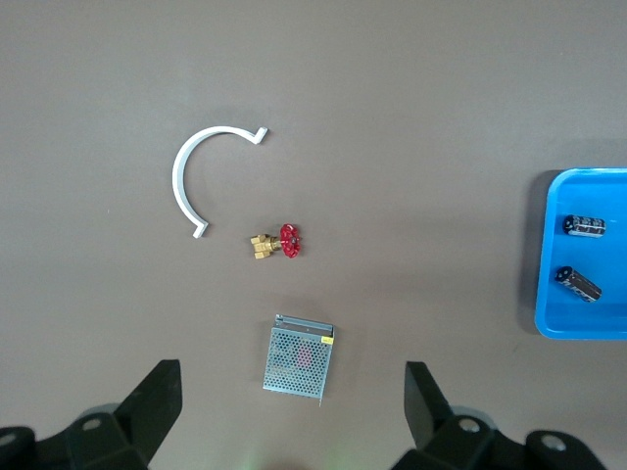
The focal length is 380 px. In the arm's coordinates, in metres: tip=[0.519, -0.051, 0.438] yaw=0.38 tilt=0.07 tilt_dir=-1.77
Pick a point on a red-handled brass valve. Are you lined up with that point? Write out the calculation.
Red-handled brass valve: at (288, 240)
Where the gripper would land: (320, 237)
Offset right in the image ≈ -0.046 m
Offset up in the image ≈ 0.003 m
Image right, in the arm's axes = (cos(yaw), sin(yaw)) = (cos(0.38), sin(0.38)) = (0.929, 0.371)
Image up, in the arm's axes = (-sin(yaw), cos(yaw)) = (-0.371, 0.929)
Move = offset right × image right + offset up × image up = -0.046 × (0.929, 0.371) + 0.003 × (-0.371, 0.929) = (-0.044, -0.014) m
New position = tip + move = (0.519, -0.051) + (-0.044, -0.014) = (0.475, -0.065) m
Length of the move = √((-0.044)² + (-0.014)²) = 0.046 m
Lined up (within 0.02 m)? 0.046 ≥ 0.02, so no
